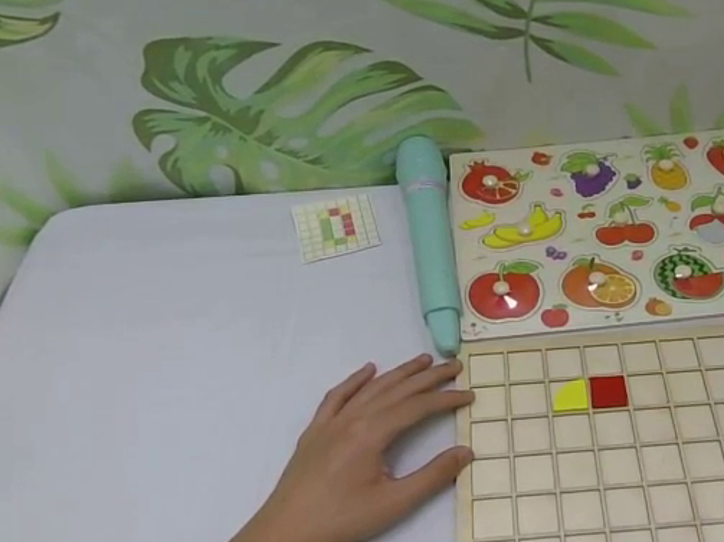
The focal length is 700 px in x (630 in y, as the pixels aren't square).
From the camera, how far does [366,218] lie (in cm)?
64.6

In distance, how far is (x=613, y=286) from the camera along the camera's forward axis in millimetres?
536

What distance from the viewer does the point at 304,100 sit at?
23.02 inches

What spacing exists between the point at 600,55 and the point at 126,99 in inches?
15.13

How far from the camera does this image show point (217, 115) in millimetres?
622

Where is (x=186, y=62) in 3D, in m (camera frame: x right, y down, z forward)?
(-0.130, -0.178, 0.573)

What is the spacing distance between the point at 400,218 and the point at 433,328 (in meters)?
0.147

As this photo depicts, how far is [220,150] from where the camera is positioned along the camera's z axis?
663 mm

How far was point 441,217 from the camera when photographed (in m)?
0.592

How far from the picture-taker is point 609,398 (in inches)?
18.99

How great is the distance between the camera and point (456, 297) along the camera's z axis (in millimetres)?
547

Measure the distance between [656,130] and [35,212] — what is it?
579mm

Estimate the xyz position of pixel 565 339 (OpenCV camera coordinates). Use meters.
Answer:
(0.153, 0.060, 0.518)

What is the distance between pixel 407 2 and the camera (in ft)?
1.659

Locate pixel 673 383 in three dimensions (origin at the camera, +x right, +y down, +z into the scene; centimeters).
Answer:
(22.3, 9.3, 47.7)

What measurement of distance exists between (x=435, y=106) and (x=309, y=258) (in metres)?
0.183

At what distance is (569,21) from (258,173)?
320 millimetres
